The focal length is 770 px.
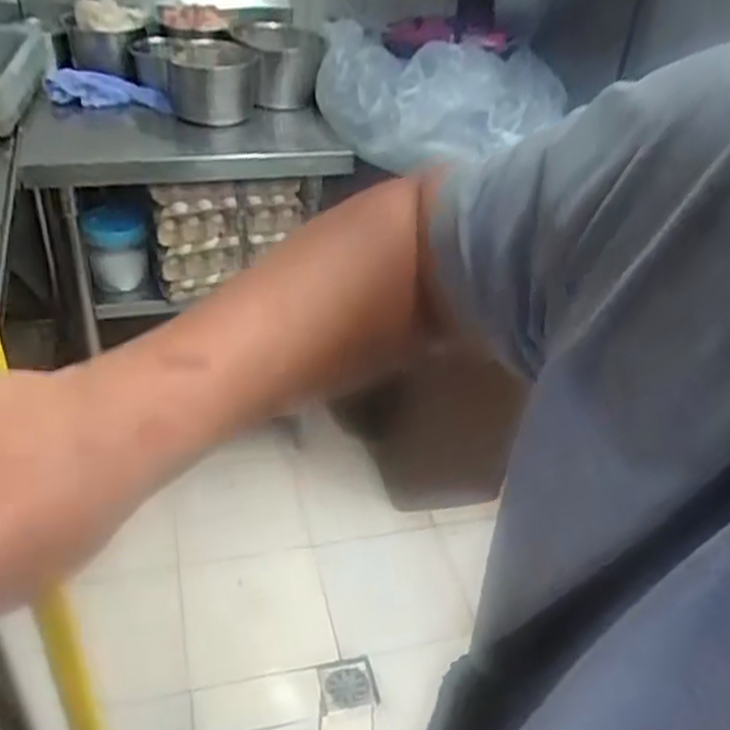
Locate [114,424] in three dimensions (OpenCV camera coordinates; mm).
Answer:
(-90, 21, 280)

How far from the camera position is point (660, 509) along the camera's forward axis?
0.734ft

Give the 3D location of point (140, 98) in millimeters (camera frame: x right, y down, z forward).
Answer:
(-438, -520, 1526)

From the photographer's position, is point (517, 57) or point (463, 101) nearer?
point (463, 101)

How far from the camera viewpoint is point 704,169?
0.738 ft

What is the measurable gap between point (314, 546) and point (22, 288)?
859mm

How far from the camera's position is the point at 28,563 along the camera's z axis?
274mm

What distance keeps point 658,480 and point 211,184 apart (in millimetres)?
1382

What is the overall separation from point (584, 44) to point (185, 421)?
1.359 meters

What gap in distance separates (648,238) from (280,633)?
1.600 meters

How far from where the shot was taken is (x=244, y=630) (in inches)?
64.83

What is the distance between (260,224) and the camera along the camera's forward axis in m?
1.596

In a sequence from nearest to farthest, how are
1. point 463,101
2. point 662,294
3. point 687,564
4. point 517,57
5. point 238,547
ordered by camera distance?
1. point 687,564
2. point 662,294
3. point 463,101
4. point 517,57
5. point 238,547

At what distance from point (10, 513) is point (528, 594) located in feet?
0.592

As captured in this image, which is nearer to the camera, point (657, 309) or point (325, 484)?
point (657, 309)

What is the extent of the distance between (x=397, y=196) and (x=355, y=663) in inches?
54.93

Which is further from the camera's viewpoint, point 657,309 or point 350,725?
point 350,725

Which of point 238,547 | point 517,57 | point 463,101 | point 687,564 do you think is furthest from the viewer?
point 238,547

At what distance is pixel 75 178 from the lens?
4.503ft

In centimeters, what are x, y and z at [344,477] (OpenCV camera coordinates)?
(-4.6, 25.7, 176.4)

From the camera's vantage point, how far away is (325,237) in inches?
14.26

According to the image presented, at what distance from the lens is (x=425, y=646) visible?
5.367 feet

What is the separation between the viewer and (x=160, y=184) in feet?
4.807
